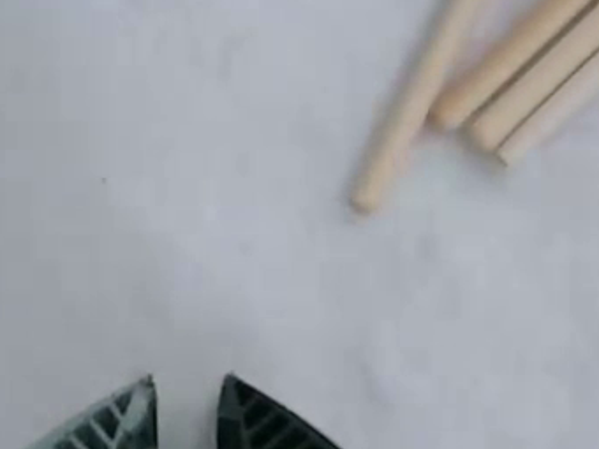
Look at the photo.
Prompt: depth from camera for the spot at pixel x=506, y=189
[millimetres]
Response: 157

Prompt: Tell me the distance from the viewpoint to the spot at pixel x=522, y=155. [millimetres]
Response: 155

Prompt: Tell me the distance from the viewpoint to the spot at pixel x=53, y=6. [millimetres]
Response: 165

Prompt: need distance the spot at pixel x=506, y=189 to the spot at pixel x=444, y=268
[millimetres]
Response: 18

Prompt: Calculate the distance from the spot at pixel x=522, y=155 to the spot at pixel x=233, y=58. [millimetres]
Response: 58

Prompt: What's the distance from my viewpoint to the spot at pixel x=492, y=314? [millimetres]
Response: 156

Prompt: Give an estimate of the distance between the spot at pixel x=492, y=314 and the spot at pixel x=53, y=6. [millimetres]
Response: 108

